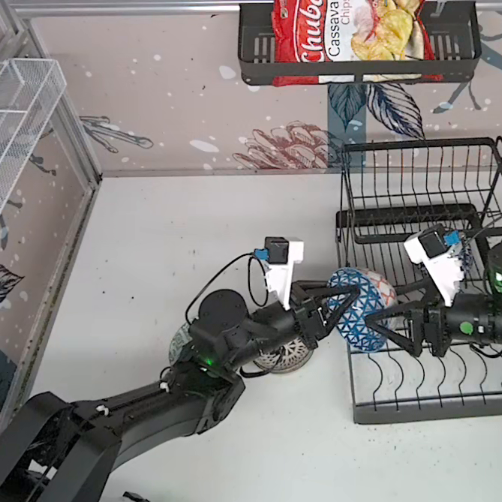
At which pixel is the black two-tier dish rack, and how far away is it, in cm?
(392, 383), 91.5 cm
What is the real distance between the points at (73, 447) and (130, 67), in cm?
81.5
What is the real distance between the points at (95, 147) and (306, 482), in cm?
83.6
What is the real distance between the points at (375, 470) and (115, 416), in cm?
47.7
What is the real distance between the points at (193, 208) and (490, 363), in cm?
69.2
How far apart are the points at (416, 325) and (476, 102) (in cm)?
67.4
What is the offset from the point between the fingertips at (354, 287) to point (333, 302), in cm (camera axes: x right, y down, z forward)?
-2.9, 2.2, 0.6
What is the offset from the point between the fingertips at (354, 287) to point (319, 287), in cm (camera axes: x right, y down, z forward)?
-4.9, -0.2, -0.5
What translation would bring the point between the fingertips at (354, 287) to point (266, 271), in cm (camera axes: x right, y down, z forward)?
-11.7, -2.8, -5.3
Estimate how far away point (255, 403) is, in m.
0.897
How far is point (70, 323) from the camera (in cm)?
100.6
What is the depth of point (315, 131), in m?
1.203
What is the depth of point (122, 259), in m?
1.094
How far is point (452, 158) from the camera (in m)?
0.923
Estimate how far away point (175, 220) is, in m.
1.155
